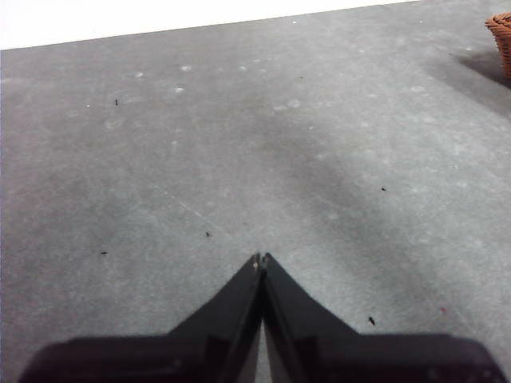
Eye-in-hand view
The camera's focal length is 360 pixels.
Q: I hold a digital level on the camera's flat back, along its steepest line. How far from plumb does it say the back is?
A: ~39 degrees
